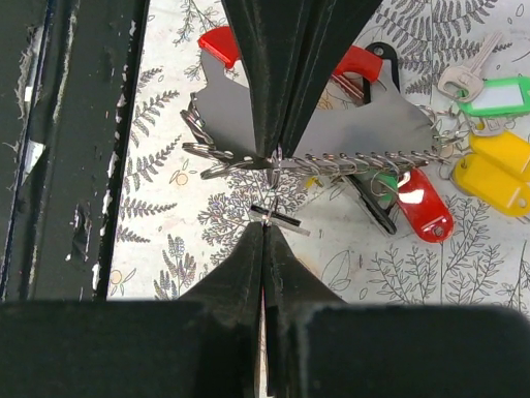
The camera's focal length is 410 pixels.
I need the red tag seen at (422,205) at the green tag seen at (516,94). Do I move it left or right in the picture? Answer in JSON.
Answer:
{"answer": "right"}
Does the width of the red tag seen at (422,205) exceed 0.053 m? Answer in JSON.
Answer:
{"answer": false}
Which way, up or down in the image, would the red tag seen at (422,205) have to slide to end up at the green tag seen at (516,94)? Answer in JSON.
Answer:
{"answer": "up"}
